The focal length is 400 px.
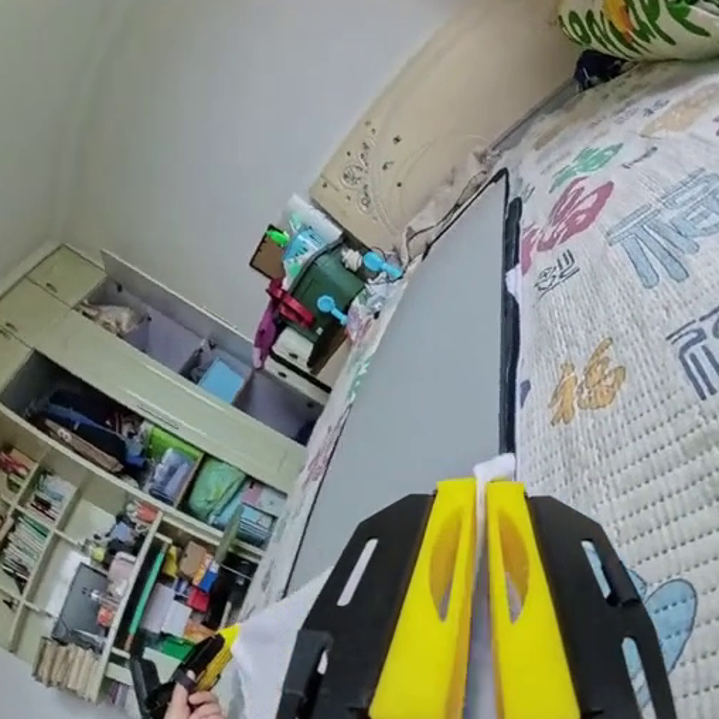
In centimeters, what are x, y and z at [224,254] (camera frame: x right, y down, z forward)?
(-125.6, -100.3, 376.9)

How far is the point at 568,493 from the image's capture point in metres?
0.293

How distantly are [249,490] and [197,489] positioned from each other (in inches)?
20.72

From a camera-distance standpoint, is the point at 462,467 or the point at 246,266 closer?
the point at 462,467

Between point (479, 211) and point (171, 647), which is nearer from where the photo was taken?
point (479, 211)

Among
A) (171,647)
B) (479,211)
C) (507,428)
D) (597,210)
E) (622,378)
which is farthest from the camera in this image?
(171,647)

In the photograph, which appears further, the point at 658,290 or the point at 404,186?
the point at 404,186

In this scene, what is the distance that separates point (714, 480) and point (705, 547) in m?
0.049

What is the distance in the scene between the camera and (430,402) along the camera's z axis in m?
0.650

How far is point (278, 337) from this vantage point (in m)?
3.527

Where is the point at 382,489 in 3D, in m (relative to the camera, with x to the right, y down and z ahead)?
(0.033, 0.200, 0.612)

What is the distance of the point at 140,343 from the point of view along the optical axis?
427.9 centimetres

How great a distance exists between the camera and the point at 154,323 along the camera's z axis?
4.467 meters

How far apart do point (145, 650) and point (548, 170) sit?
13.151ft

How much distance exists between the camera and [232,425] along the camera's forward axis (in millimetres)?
4064

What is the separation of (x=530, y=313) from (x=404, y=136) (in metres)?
2.605

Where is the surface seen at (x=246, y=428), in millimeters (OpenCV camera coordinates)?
(-1168, 642, 4136)

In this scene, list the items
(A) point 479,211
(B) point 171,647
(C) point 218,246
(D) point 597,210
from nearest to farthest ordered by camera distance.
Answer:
(D) point 597,210
(A) point 479,211
(B) point 171,647
(C) point 218,246

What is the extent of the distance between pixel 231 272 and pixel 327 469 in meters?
3.219

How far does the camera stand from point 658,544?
0.633ft

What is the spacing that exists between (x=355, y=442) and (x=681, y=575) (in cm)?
81.2

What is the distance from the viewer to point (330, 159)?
9.775 ft

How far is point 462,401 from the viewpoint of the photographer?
549mm
